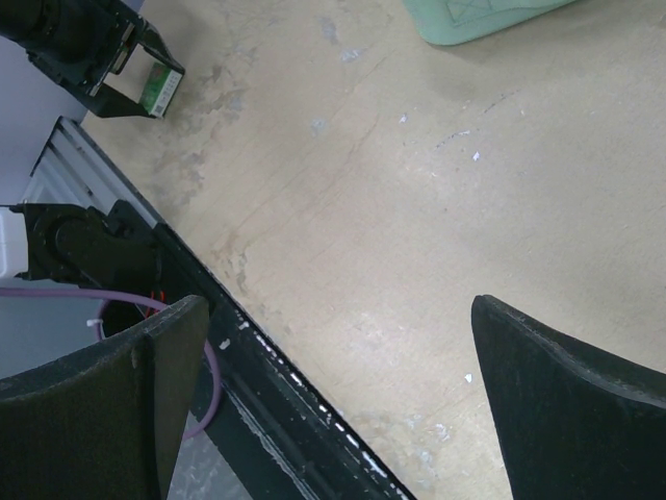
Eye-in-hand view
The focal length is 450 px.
Q1. Estimate the distance from the camera to the surface at (14, 394).
A1. 69mm.

Q2. Depth reading at the surface at (108, 134)?
A2. 578mm.

Q3. Let me know whether the surface at (417, 226) is farther from the camera than 200mm. Reply YES or NO.
A3. YES.

Q4. How far back from the lens is the surface at (593, 210)?
A4. 298mm.

Q5. Taking the surface at (302, 473) as the closer one, how much farther is the surface at (251, 124)?
A5. 82mm.

Q6. Tell me how far into the scene the surface at (283, 113) sits, measured from the camera.
A6. 441mm.

